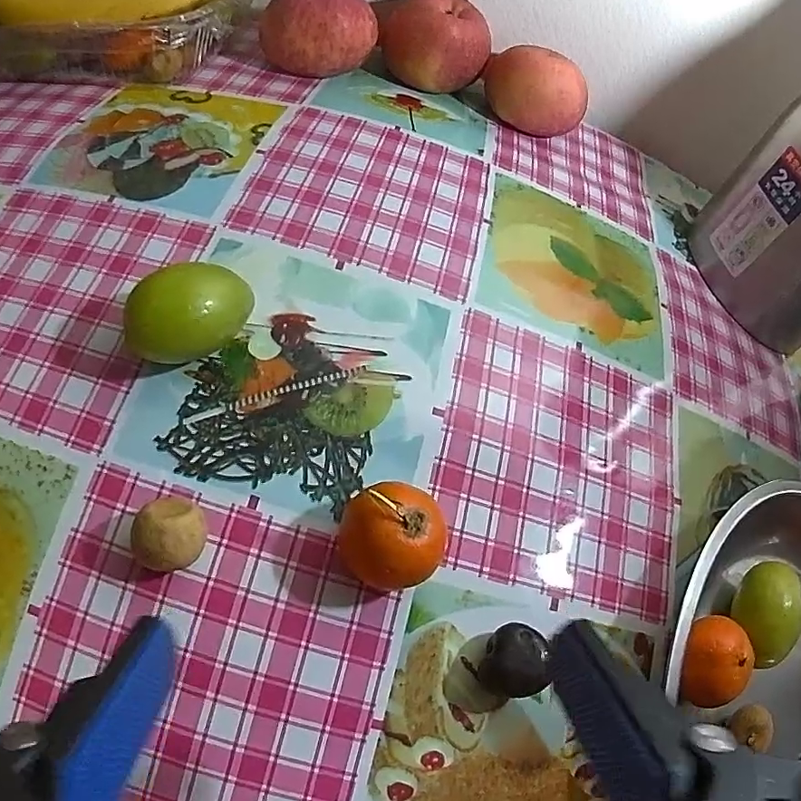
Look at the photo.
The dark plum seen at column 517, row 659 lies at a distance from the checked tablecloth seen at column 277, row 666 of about 83 mm.
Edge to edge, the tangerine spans 37 mm.
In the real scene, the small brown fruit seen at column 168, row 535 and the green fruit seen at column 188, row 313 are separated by 79 mm, point to point.
